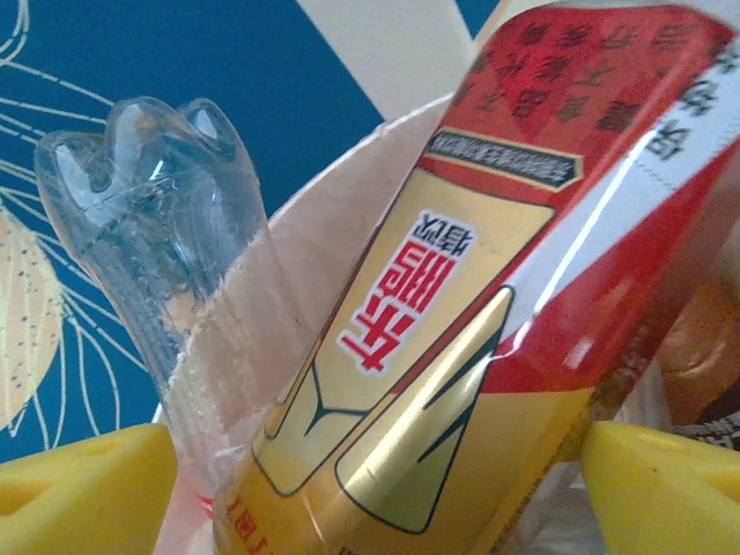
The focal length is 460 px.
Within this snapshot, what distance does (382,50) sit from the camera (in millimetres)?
369

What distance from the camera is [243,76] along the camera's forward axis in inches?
11.96

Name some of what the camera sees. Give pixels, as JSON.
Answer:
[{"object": "clear bottle", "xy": [174, 231]}, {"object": "red bottle", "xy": [509, 231]}]

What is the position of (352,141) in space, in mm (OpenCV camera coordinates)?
(-16, -114, 383)

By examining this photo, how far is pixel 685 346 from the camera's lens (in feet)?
0.56

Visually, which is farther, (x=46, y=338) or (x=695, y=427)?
(x=46, y=338)

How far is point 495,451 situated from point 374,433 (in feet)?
0.07

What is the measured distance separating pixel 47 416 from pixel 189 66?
0.808 ft

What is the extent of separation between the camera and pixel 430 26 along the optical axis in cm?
39.4

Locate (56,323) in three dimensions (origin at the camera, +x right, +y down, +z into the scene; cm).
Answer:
(-19.7, 2.9, 28.2)

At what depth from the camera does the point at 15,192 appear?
0.804 ft

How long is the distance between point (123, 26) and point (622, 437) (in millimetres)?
300

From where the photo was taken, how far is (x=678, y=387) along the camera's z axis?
17.5 centimetres

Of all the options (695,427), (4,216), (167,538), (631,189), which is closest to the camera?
(631,189)

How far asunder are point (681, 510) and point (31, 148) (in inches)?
12.08

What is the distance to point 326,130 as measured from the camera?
36.2 cm

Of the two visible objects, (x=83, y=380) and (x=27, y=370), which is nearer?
(x=27, y=370)

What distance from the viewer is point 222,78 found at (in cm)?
29.5
